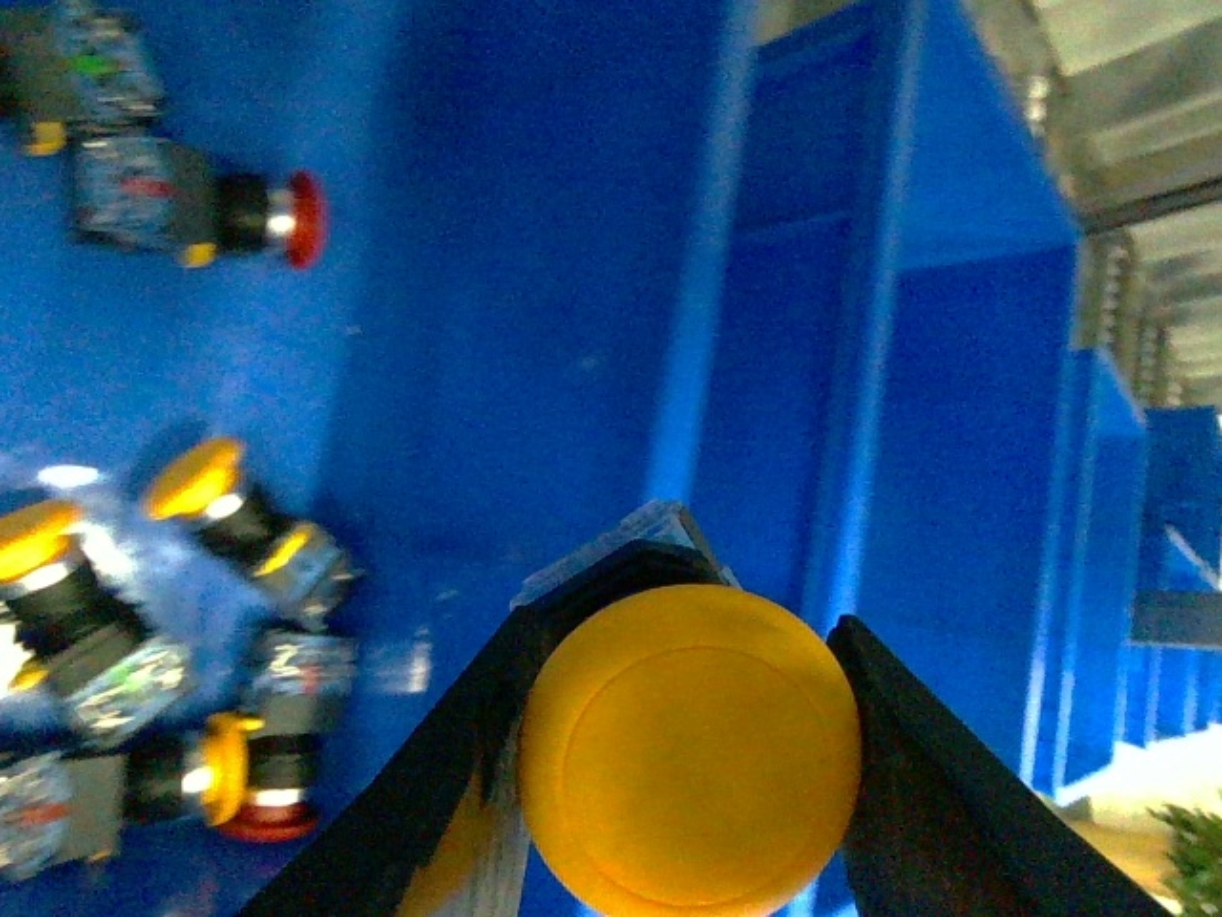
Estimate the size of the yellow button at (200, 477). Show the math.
Physical size ≈ 3.9 cm
Edges: (149, 515), (241, 447)
Apparent size = √((241 − 149)² + (515 − 447)²) = 114 px
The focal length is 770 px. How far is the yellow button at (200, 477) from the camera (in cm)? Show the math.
Distance = focal length × physical size ÷ apparent size = 770 × 3.9 ÷ 114 = 26.3 cm
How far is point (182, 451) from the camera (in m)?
0.28
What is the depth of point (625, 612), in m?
0.08
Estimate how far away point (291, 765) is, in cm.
28.9
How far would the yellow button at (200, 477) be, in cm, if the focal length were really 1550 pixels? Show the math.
Distance = focal length × physical size ÷ apparent size = 1550 × 3.9 ÷ 114 = 53.0 cm
